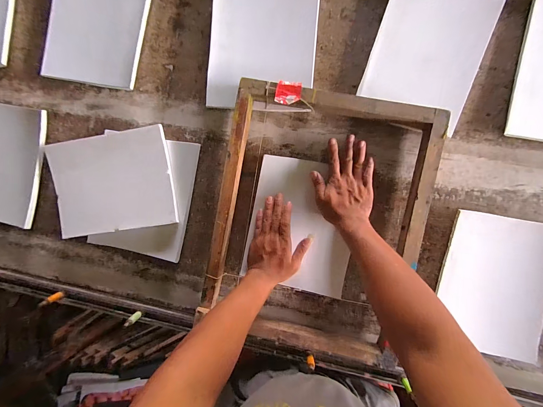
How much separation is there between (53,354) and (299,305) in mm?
1066

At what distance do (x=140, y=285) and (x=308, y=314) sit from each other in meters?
0.384

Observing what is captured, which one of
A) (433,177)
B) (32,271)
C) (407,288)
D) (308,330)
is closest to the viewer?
(407,288)

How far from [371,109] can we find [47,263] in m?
0.786

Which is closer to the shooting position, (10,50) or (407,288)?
(407,288)

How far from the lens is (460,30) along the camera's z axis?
51.4cm

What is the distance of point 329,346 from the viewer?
0.528 m

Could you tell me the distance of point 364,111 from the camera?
51.2 centimetres

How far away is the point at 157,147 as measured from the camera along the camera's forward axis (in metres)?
0.579

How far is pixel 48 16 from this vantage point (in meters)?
0.599

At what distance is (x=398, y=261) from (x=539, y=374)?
1.346 ft

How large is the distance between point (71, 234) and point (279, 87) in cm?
54.7

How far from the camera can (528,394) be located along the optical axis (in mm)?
522

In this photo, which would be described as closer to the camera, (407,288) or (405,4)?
(407,288)

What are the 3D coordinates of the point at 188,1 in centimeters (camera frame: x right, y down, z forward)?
(-17.9, -43.7, 58.5)

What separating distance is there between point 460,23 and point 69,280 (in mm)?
987

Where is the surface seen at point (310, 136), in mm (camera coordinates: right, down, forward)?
(81, -140, 565)

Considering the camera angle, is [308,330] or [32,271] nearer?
[308,330]

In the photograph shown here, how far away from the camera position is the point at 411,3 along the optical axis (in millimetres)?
520

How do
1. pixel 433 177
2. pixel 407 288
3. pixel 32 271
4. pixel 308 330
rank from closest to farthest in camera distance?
pixel 407 288
pixel 433 177
pixel 308 330
pixel 32 271

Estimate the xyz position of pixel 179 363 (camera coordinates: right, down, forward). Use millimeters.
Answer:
(-114, 199, 336)

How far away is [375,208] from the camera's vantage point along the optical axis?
0.563 meters

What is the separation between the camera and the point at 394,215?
0.561 meters
